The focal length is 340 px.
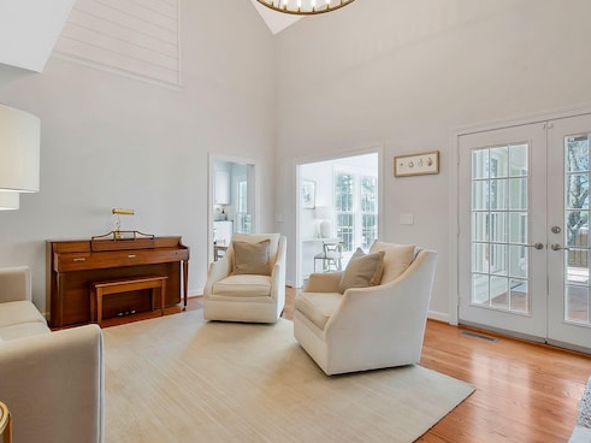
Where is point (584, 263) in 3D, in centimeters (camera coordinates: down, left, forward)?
(34, -241, 295)

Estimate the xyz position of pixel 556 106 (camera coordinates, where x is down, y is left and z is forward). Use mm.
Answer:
(-1000, -2257, 2991)

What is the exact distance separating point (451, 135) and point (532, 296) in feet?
5.62

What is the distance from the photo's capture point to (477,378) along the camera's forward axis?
2.47 metres

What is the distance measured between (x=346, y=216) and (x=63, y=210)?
477 cm

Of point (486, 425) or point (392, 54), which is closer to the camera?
point (486, 425)

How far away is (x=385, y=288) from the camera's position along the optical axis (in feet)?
7.91

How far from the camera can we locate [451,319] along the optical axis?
3653 millimetres

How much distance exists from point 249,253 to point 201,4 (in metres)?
3.73

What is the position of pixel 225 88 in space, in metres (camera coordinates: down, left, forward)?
(-2.00, 1.06, 5.00)

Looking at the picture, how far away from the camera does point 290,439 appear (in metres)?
1.73

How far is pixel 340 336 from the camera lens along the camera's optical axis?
233 cm

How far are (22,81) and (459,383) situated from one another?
189 inches

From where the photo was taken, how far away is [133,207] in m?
4.14

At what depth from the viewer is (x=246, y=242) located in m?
3.92

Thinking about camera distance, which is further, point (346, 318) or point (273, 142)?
point (273, 142)

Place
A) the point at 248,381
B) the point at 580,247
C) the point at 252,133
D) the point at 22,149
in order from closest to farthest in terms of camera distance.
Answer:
1. the point at 22,149
2. the point at 248,381
3. the point at 580,247
4. the point at 252,133

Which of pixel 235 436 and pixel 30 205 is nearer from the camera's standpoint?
pixel 235 436

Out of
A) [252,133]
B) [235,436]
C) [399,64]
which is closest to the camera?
[235,436]

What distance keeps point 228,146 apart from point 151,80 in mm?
1342

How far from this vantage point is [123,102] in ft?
13.3

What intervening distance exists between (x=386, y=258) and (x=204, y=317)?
2057mm

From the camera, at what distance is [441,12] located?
3619 mm
